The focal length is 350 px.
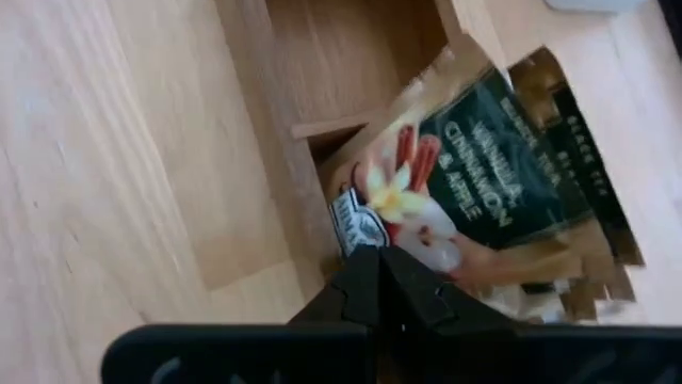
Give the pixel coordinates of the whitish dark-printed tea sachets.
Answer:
(485, 175)

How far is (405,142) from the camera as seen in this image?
0.10 metres

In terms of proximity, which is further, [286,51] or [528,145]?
[286,51]

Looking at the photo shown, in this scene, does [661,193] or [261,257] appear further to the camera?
[661,193]

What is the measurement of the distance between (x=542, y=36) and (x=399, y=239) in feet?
0.61

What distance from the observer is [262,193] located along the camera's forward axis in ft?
0.49

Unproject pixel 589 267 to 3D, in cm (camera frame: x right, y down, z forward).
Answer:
(6.2, 1.8, 8.6)

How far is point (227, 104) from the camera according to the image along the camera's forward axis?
0.489 feet

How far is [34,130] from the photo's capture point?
12.7 cm

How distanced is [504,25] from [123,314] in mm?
240

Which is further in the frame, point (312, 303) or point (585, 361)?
point (312, 303)

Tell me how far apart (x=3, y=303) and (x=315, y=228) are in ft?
0.36

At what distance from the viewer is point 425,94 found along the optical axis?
0.10m

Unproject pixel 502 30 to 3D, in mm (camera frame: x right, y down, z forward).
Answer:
(93, -96, 202)

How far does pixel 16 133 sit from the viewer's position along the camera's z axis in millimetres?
125

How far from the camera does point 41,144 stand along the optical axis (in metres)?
0.13

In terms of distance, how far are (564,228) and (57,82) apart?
0.18 metres

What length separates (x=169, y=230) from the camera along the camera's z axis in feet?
0.45
